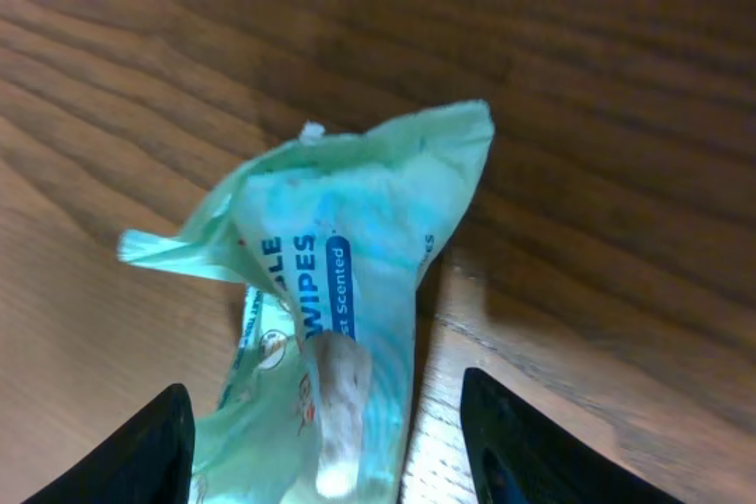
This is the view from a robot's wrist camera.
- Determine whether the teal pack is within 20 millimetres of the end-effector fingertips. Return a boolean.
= False
